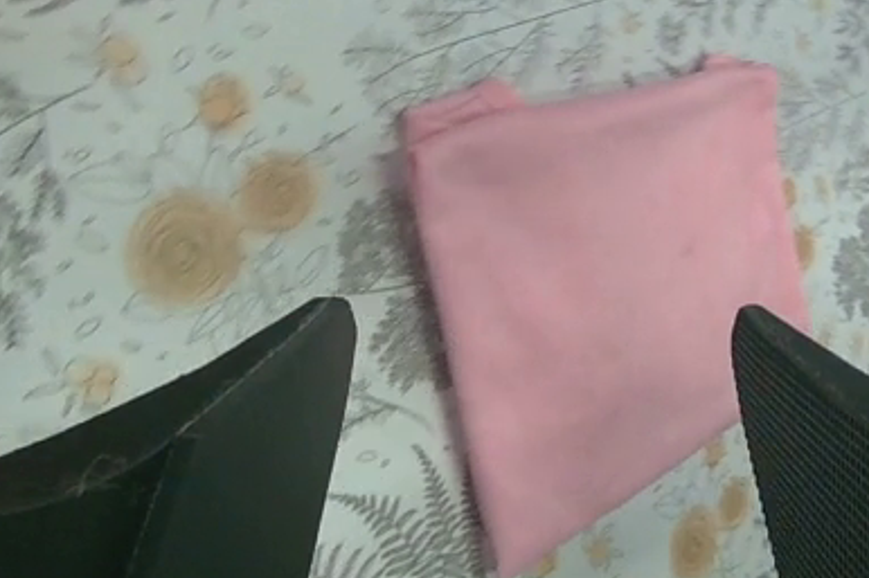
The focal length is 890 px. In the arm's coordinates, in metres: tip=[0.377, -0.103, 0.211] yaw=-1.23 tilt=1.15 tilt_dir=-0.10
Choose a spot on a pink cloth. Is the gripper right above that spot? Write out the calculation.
Pink cloth: pixel (602, 230)
Where the gripper would land: (126, 306)
Offset right in the picture: about 0.211 m
Offset up in the picture: about 0.038 m
Picture right, in the arm's axes = (cos(yaw), sin(yaw)) = (cos(-1.23), sin(-1.23)) = (0.334, -0.942)
Picture up, in the arm's axes = (-sin(yaw), cos(yaw)) = (0.942, 0.334)
Move = offset right * picture right + offset up * picture up = 0.211 * (0.334, -0.942) + 0.038 * (0.942, 0.334) = (0.106, -0.186) m
Target = tip + move = (0.377, -0.103) + (0.106, -0.186) = (0.483, -0.289) m
Distance to move = sqrt(0.106^2 + (-0.186)^2) = 0.214 m
Lined up (within 0.02 m)? 0.214 >= 0.02, so no
